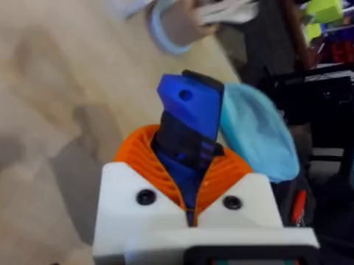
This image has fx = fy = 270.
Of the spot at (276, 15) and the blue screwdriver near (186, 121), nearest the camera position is the blue screwdriver near (186, 121).
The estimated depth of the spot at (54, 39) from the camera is 26.9 centimetres.
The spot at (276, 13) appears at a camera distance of 277.6 centimetres.
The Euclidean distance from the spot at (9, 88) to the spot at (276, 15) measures 306.3 centimetres.
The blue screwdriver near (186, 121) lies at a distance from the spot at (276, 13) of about 308.0 centimetres.
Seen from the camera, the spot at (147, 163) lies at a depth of 15.1 centimetres.
